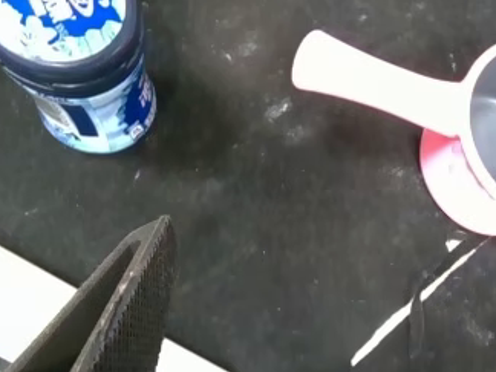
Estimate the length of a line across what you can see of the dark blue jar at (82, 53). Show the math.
Actual span ≈ 4.2 cm
Edges: (3, 68), (143, 43)
Span in the image = √((143 - 3)² + (68 - 43)²) = 142 px
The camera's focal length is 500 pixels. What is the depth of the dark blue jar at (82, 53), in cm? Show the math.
Depth = focal length × actual span / span in the image = 500 × 4.2 / 142 = 14.8 cm
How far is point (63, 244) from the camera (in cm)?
21.1
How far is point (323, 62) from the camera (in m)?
0.18
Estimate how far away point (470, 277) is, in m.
0.26
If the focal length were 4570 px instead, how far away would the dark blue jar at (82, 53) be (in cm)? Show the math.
Depth = focal length × actual span / span in the image = 4570 × 4.2 / 142 = 135.2 cm
